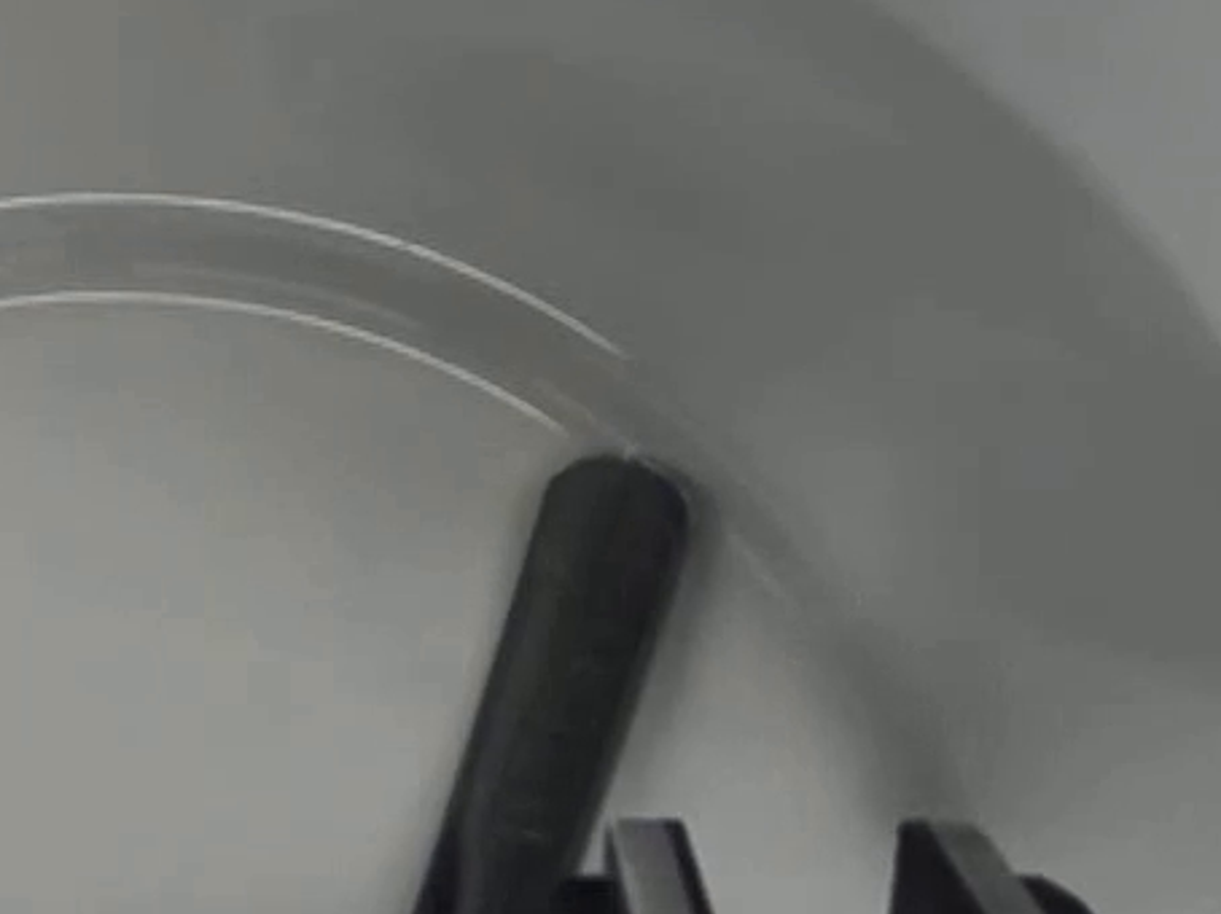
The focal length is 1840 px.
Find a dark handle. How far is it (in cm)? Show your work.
Position in the image: (611, 514)
Edge pixels: (467, 744), (606, 788)
Apparent size = √((606 - 467)² + (788 - 744)²) = 146 px
Physical size ≈ 1.5 cm
Depth = focal length · physical size / apparent size = 1840 · 1.5 / 146 = 18.9 cm
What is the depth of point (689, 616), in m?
0.19
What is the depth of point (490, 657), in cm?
19.1
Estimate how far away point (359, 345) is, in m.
0.19
